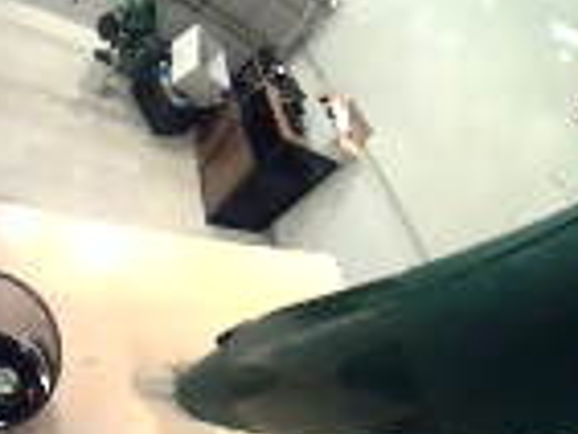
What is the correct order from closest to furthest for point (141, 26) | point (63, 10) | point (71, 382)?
point (71, 382), point (141, 26), point (63, 10)

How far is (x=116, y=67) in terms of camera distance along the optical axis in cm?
178.2

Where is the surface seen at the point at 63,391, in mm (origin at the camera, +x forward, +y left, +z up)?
(333, 316, -240)

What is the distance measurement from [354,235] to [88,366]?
129.1 centimetres

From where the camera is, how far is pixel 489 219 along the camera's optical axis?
1.058 m

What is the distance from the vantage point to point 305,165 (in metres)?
1.576

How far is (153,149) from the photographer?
1.735m

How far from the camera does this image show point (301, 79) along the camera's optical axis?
2.009m

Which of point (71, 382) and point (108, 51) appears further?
point (108, 51)

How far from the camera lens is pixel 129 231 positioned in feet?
1.831

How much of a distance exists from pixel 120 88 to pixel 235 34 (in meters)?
0.836

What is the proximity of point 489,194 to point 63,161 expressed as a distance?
1.884m

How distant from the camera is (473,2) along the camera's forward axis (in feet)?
3.948

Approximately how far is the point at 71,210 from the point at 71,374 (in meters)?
1.070

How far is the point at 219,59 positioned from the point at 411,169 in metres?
1.427

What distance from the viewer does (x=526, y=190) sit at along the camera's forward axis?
0.969 metres

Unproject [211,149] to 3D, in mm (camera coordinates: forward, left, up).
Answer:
(1835, 481, 413)

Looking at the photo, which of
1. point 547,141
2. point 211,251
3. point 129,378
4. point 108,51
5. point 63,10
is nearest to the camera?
point 129,378

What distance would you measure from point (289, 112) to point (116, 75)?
1.275 meters

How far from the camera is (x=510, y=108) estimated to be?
3.437 feet

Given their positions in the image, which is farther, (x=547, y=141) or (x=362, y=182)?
(x=362, y=182)

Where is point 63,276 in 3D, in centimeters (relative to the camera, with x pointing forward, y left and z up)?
(42.5, 36.1, -9.5)
